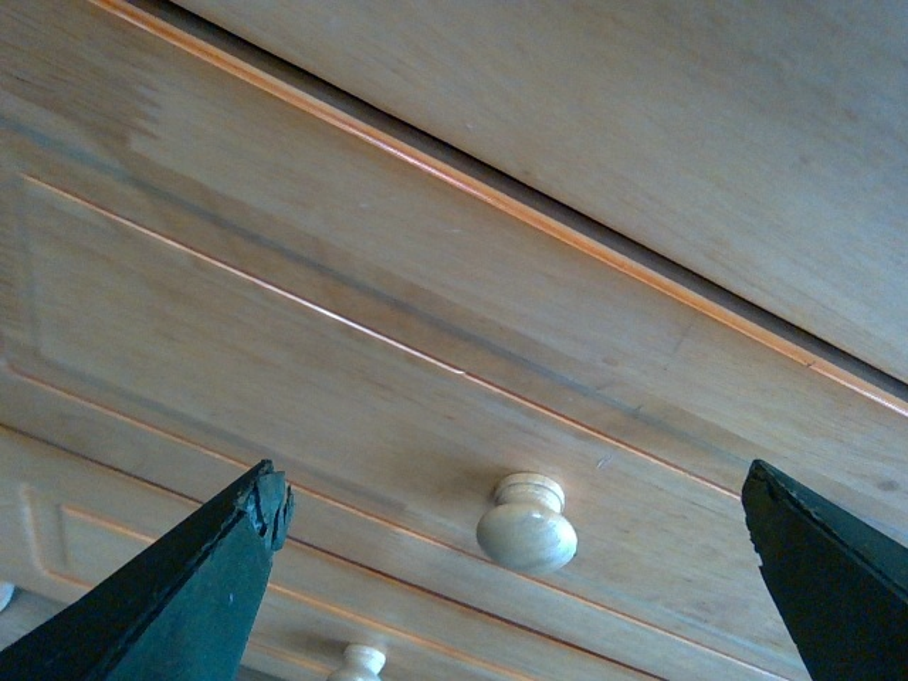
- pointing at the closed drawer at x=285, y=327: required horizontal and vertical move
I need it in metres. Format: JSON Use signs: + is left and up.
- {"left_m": 0.047, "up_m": 0.008}
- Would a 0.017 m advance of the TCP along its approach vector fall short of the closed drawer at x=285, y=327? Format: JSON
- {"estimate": true}
